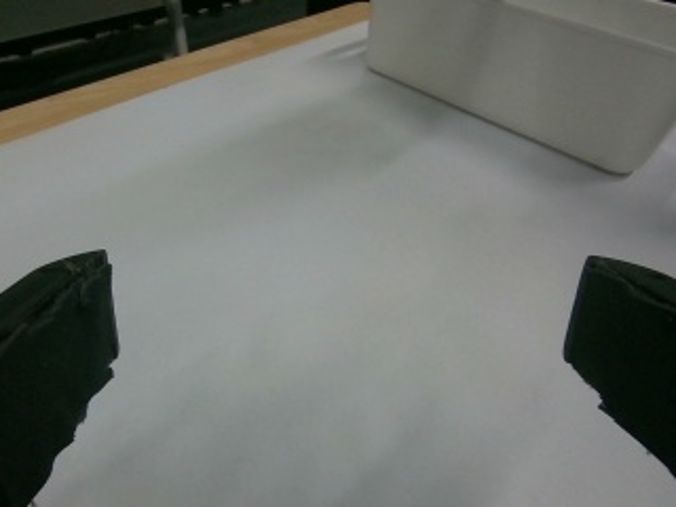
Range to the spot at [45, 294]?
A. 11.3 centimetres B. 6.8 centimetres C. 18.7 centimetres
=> B.
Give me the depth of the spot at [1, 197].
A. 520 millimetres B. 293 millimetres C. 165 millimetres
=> B.
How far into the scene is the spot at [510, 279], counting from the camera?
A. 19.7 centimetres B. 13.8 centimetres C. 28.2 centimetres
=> C.
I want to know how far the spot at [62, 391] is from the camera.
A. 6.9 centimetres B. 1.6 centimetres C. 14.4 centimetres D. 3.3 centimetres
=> A.
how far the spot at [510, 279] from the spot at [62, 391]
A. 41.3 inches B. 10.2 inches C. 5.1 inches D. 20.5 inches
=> B.
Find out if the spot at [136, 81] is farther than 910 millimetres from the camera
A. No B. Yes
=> A.
